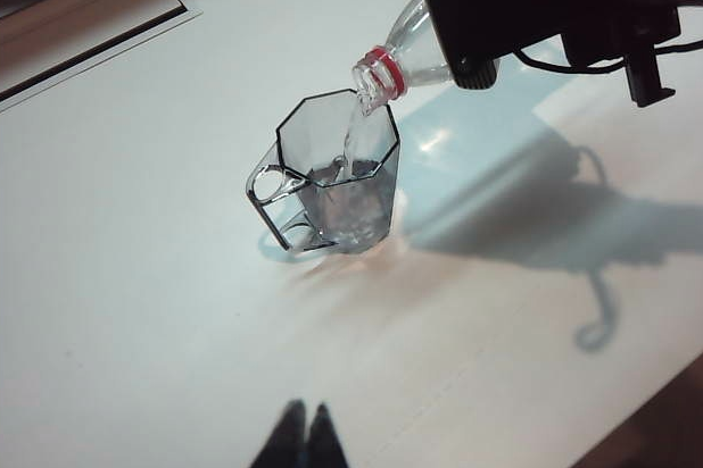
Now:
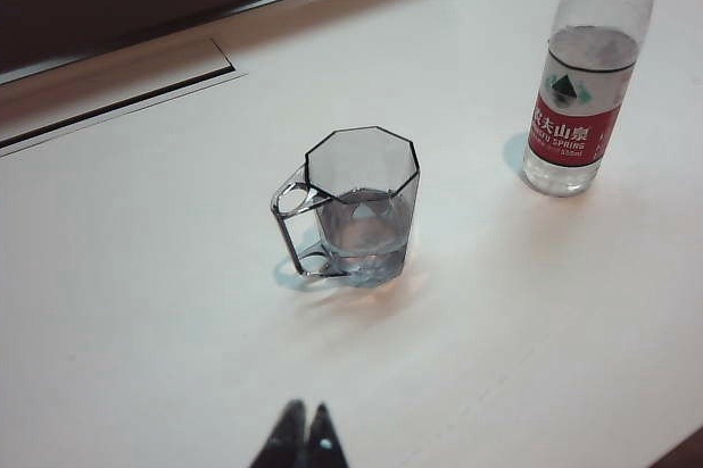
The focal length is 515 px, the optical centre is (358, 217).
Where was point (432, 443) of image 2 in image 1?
[430, 408]
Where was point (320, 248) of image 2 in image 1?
[303, 218]
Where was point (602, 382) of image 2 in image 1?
[591, 333]
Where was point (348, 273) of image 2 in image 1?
[335, 242]
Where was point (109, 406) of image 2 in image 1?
[112, 399]
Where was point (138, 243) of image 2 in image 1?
[113, 224]
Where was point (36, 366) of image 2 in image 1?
[32, 365]
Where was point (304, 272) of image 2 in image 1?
[289, 247]
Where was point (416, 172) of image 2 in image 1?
[397, 142]
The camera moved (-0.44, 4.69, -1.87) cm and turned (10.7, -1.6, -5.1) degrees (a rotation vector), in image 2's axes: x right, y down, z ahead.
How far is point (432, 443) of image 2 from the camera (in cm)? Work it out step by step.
Same point in image 1: (430, 408)
Lens distortion: small
With the camera's turn undone = (430, 408) rotated by (-10.7, 1.6, 5.1) degrees = (429, 535)
Parallax in y = 535 − 443 = 92 px
Pixels from centre = 535 − 217 = 318 px
Depth = (focal length × move down − pixels from centre × move ahead) / parallax = (515 × 4.69 − 318 × (-1.87)) / 92 = (2415.35 − (-594.66)) / 92 = 3010.01 / 92 = 32.7 cm
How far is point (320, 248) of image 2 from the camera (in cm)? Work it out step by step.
Same point in image 1: (303, 218)
Lens distortion: small
With the camera's turn undone = (303, 218) rotated by (-10.7, 1.6, 5.1) degrees = (313, 311)
Parallax in y = 311 − 248 = 63 px
Pixels from centre = 311 − 217 = 94 px
Depth = (focal length × move down − pixels from centre × move ahead) / parallax = (515 × 4.69 − 94 × (-1.87)) / 63 = (2415.35 − (-175.78)) / 63 = 2591.13 / 63 = 41.1 cm
